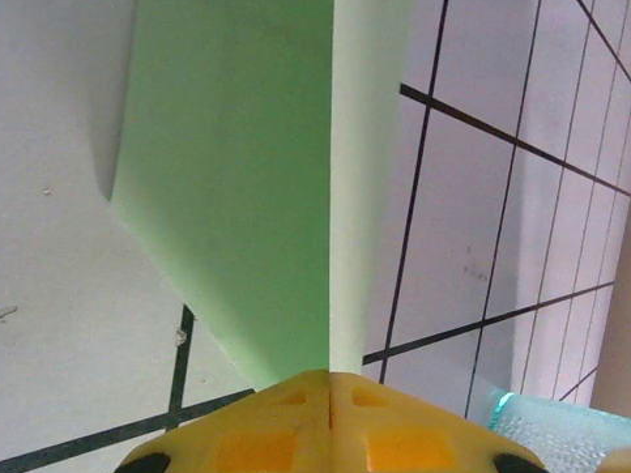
Input: More than 9.6 centimetres between the camera and the spot at column 399, row 357?
Output: Yes
Input: Tell me the distance from the viewpoint to the spot at column 383, row 407. (in centimetres)
Output: 7.8 centimetres
Input: Where along the depth axis is the spot at column 200, row 446, counting from the camera (centimetres)?
Output: 6.8 centimetres
Input: How much farther from the camera is the spot at column 617, row 284 than the spot at column 389, row 113 (centimetres)?
Output: 44.6 centimetres
Input: What's the camera's distance to the spot at column 5, row 47 (centimetres)?
Output: 8.5 centimetres
Input: Where along the depth axis is the spot at column 580, row 396, counting from the camera (centimetres)?
Output: 54.6 centimetres
